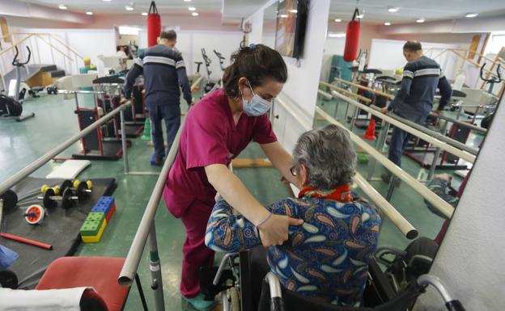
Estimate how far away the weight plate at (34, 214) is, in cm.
232.8
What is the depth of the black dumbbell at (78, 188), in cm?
268.9
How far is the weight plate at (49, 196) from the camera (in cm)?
253.3
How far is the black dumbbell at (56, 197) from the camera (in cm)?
255.3
